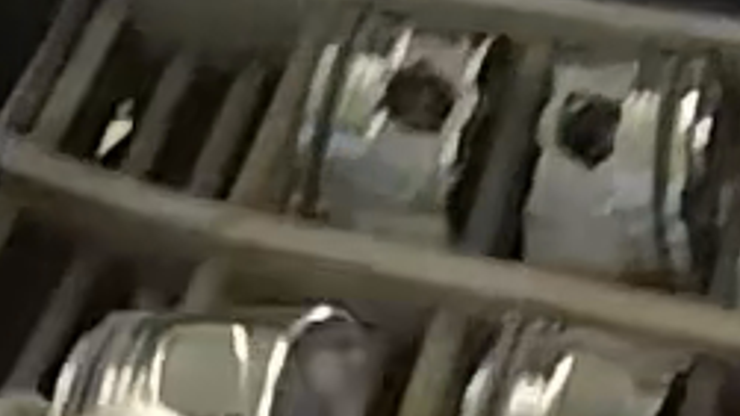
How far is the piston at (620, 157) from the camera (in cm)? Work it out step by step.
Edges: (655, 54), (656, 288)
Actual span ≈ 7.3 cm
Apparent span = √((656 − 655)² + (288 − 54)²) = 234 px
Focal length ≈ 1730 px
Depth = focal length × actual span / apparent span = 1730 × 7.3 / 234 = 54.0 cm
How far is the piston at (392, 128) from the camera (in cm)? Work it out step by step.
Edges: (408, 21), (367, 232)
Actual span ≈ 7.1 cm
Apparent span = √((408 − 367)² + (232 − 21)²) = 215 px
Depth = focal length × actual span / apparent span = 1730 × 7.1 / 215 = 57.1 cm
